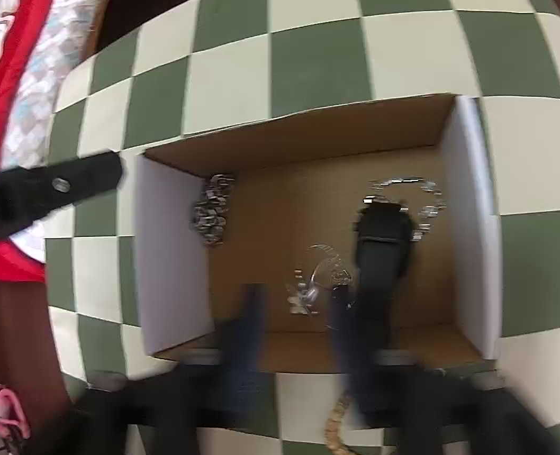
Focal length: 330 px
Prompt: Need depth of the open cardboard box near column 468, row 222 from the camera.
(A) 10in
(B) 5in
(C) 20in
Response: (B) 5in

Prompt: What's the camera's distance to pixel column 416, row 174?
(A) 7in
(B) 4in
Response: (A) 7in

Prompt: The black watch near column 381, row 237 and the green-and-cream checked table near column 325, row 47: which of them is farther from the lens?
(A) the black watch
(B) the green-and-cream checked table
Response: (B) the green-and-cream checked table

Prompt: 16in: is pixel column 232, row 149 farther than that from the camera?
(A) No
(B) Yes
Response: (A) No

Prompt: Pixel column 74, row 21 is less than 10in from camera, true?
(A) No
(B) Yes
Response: (A) No

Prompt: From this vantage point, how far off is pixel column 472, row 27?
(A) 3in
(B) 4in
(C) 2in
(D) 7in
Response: (D) 7in

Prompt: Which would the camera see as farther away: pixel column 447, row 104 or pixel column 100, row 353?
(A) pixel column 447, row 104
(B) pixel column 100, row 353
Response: (B) pixel column 100, row 353

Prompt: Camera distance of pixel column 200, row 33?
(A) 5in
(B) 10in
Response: (B) 10in

